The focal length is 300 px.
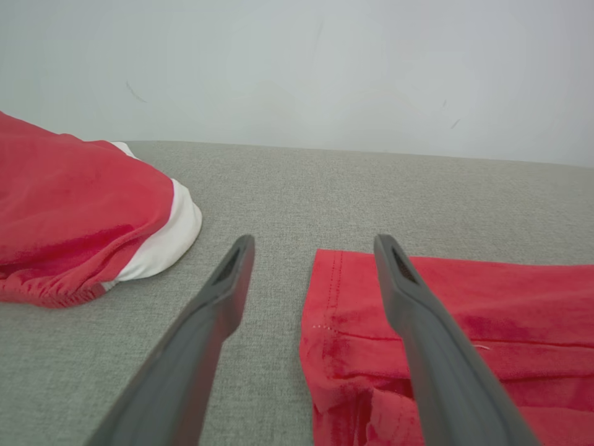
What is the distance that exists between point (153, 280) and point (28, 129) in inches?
7.07

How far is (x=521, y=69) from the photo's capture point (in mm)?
459

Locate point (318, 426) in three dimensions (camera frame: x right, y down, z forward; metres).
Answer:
(0.009, 0.085, 0.127)

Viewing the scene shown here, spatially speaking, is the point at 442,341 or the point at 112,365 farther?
the point at 112,365

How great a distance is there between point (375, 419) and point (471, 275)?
11.4 centimetres

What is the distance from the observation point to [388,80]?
1.564ft

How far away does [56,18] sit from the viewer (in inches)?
17.26

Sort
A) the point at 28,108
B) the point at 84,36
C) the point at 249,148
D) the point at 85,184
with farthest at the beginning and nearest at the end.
the point at 28,108 → the point at 84,36 → the point at 249,148 → the point at 85,184

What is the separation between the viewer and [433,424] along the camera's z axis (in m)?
0.06

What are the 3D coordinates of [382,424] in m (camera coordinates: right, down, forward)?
(0.033, 0.077, 0.114)

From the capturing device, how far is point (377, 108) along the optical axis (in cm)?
50.3

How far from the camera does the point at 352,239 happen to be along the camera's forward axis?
0.22 m

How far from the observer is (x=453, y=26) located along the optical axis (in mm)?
429

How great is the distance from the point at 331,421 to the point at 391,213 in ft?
0.55

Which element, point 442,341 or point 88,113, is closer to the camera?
point 442,341

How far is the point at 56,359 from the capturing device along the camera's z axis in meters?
0.15

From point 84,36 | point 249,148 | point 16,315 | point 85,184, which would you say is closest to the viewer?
point 16,315

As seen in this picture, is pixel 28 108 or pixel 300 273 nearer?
pixel 300 273

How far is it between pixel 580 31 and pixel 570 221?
15.57 inches

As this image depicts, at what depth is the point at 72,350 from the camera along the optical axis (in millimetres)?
159

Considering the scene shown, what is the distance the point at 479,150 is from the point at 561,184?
0.790 ft

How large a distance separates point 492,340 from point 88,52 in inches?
24.61

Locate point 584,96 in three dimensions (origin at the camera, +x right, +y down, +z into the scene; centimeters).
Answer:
(50.0, -21.9, 47.7)
